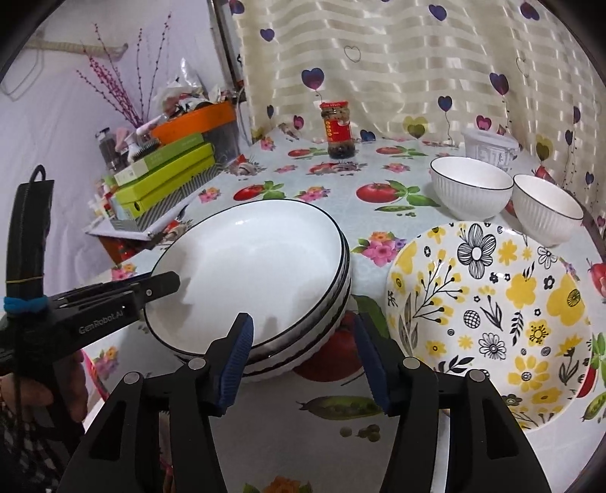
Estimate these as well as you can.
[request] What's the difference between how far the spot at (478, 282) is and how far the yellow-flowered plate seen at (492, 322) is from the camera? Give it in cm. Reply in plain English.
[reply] by 3.1cm
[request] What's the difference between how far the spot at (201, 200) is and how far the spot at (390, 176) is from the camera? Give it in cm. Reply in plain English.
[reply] by 9.0cm
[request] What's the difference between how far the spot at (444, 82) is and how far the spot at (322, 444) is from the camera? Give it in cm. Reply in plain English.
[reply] by 26.6cm
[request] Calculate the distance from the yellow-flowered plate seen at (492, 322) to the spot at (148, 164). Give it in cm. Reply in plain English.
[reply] The distance is about 65.8cm.
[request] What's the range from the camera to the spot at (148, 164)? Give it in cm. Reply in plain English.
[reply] Roughly 43.5cm from the viewpoint.
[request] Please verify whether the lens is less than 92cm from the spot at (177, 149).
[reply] yes
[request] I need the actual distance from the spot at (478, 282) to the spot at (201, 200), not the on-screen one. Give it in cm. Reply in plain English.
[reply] Looks like 50.4cm.
